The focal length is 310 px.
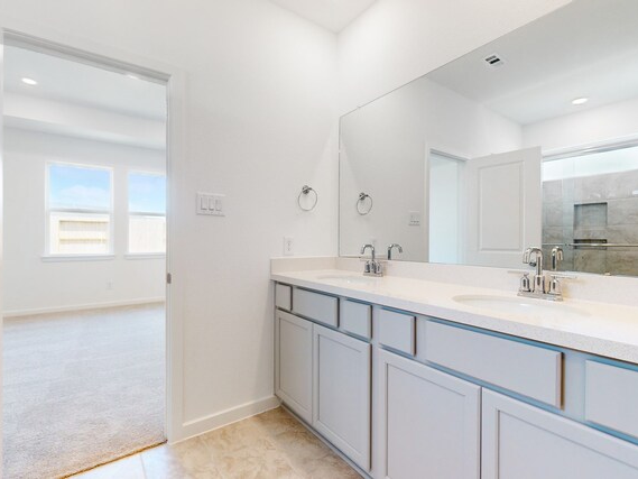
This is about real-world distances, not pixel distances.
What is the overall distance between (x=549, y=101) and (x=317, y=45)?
5.25ft

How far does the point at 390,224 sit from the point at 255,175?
0.92 metres

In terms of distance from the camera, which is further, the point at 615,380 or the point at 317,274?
the point at 317,274

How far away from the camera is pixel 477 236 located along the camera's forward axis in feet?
5.18

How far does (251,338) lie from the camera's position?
6.50ft

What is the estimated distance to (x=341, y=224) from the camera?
2.36 meters

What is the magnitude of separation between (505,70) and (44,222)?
551 centimetres

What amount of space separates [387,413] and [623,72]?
61.3 inches

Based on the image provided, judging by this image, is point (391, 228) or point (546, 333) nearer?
point (546, 333)

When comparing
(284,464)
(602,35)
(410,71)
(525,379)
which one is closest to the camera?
(525,379)

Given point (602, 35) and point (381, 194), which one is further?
point (381, 194)

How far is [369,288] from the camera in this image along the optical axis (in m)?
1.45

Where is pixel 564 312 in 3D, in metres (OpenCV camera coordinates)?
(0.83, 0.25, 1.09)

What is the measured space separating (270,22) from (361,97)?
76 cm

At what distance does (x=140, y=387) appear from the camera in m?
2.29

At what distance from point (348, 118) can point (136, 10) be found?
4.53 ft

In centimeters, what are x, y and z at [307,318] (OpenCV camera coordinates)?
(-6, 44, 175)

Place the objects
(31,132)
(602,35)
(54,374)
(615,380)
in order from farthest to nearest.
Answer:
(31,132) > (54,374) > (602,35) > (615,380)

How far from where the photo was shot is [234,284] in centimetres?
190

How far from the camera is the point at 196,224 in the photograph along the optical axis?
1751 millimetres

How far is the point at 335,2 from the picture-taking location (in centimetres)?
211

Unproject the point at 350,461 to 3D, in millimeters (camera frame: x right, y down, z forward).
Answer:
(150, 1077, 1528)

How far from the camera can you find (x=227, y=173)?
186cm
